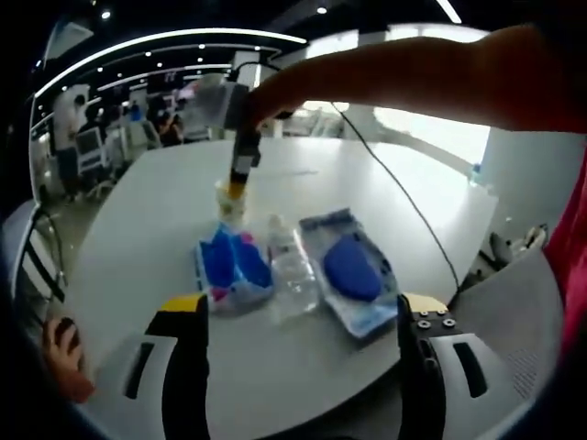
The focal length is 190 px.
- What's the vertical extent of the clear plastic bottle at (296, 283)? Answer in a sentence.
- As it sits, the clear plastic bottle at (296, 283) is 5.3 cm tall.
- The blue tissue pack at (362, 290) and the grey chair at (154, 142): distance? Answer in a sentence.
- The distance of the blue tissue pack at (362, 290) from the grey chair at (154, 142) is about 252.8 cm.
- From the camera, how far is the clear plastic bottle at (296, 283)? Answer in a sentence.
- The clear plastic bottle at (296, 283) is at a depth of 23.7 cm.
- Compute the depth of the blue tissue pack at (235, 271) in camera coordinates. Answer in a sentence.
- The estimated depth of the blue tissue pack at (235, 271) from the camera is 22.3 cm.
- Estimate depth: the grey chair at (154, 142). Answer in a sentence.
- From where the picture was taken, the grey chair at (154, 142) is about 169.8 cm away.
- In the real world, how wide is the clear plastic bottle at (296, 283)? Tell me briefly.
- The clear plastic bottle at (296, 283) is roughly 5.4 cm across.
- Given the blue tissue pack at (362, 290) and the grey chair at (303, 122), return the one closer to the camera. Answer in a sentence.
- The nearer to the camera, of the blue tissue pack at (362, 290) and the grey chair at (303, 122), is the blue tissue pack.
